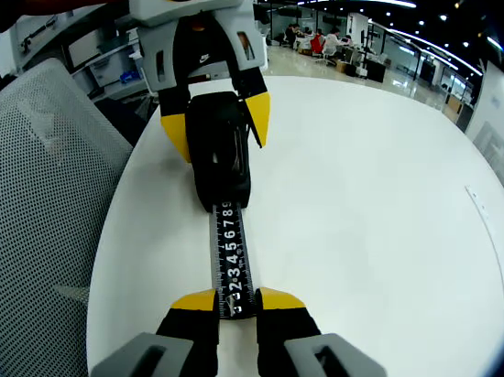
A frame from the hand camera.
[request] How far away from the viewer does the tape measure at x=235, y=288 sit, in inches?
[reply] Around 4.6 in
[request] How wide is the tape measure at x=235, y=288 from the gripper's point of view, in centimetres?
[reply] Around 2.2 cm
